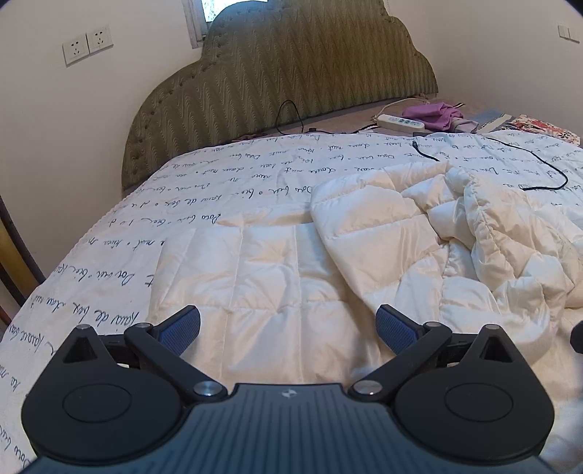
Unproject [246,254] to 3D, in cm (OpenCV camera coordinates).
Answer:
(-3.4, 0.9, 22.8)

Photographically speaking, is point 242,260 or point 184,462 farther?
point 242,260

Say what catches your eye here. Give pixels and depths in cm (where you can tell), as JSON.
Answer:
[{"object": "purple cloth", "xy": [434, 115], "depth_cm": 78.9}, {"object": "green upholstered headboard", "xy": [284, 73], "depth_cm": 91.2}, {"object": "black cable", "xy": [552, 166]}, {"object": "white power strip", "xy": [401, 122], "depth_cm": 78.8}, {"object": "script-printed bedspread", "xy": [237, 171], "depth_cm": 51.1}]

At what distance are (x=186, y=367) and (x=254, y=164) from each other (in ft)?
1.635

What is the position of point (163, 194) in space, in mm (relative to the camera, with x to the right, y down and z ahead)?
(-240, -93, 486)

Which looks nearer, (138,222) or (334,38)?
(138,222)

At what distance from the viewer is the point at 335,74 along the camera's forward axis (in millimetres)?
1051

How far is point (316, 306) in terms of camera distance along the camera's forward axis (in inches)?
6.82

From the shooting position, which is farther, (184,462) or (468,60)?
(468,60)

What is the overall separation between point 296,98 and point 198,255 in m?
0.968

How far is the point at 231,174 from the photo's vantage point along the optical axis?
507 mm

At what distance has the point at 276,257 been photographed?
224 mm

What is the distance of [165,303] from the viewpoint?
0.593 feet

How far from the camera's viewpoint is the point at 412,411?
1.94 inches

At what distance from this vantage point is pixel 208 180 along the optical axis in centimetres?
50.3

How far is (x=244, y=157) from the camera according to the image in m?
0.569

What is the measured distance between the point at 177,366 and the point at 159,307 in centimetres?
12.6

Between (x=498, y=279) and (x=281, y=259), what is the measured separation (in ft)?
0.538
